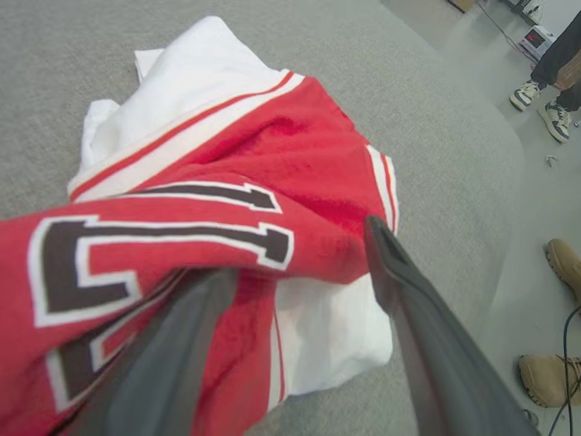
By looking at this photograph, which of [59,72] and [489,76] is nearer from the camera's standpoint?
[59,72]

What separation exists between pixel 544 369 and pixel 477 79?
1530mm

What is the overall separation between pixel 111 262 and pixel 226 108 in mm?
87

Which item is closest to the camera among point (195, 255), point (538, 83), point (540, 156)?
point (195, 255)

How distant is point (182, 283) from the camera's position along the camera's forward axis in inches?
3.07

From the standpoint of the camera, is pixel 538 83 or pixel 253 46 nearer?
pixel 253 46

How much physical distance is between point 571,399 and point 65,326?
904mm

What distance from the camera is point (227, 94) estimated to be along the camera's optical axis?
13.8cm

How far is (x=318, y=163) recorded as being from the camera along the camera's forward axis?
12.1cm

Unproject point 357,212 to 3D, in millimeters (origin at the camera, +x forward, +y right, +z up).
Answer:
(122, 28, 2)

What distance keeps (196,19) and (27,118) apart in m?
0.147

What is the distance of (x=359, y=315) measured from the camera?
137 mm

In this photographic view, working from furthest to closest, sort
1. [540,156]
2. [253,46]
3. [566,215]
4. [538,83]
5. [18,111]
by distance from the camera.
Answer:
[538,83] > [540,156] > [566,215] > [253,46] > [18,111]

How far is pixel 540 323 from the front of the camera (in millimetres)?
748

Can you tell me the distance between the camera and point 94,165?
11.2 cm

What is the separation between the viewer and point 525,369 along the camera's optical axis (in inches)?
24.71

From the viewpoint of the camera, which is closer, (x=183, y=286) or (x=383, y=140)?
(x=183, y=286)

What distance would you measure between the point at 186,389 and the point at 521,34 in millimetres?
3751

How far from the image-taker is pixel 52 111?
5.57 inches

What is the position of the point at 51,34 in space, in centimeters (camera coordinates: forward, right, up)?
(16.4, -14.0, 10.8)

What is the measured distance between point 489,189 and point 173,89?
31.6 centimetres

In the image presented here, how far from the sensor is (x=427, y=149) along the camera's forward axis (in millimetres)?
270

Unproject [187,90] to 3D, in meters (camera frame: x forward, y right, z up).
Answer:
(0.135, -0.048, 0.059)
